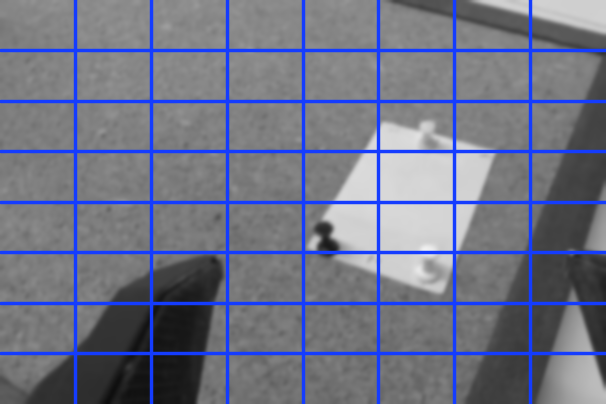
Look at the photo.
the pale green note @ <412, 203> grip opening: 2.0 inches
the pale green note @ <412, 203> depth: 7.8 inches
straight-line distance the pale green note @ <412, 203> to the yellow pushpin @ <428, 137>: 1.3 inches
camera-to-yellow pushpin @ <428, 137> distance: 8.4 inches
